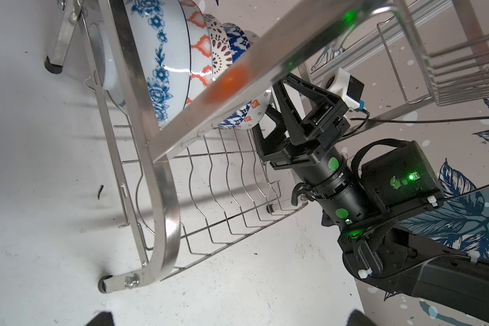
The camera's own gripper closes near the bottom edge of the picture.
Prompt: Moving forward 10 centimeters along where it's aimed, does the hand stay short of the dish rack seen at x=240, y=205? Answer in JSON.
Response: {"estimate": true}

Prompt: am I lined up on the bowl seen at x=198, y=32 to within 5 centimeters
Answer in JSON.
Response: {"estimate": false}

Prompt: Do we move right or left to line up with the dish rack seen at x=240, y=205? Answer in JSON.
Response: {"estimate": "right"}

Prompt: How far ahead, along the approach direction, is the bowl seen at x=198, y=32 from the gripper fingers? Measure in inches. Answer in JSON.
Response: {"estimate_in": 7.0}

